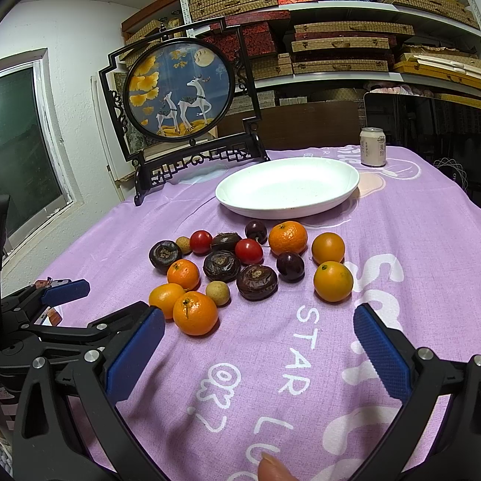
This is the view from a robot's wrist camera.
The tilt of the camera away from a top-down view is 58°.
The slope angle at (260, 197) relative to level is 1°.
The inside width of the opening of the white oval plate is 244 mm.
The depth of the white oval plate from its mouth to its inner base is 30 mm.
